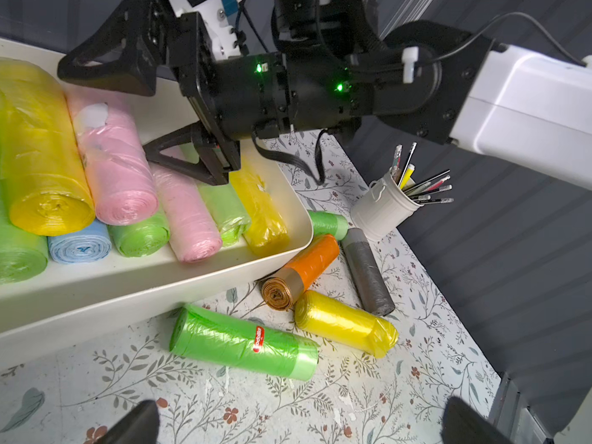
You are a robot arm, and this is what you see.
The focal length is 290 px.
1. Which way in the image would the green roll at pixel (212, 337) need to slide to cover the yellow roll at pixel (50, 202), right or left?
left
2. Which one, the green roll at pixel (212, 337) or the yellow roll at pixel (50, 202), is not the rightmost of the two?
the yellow roll
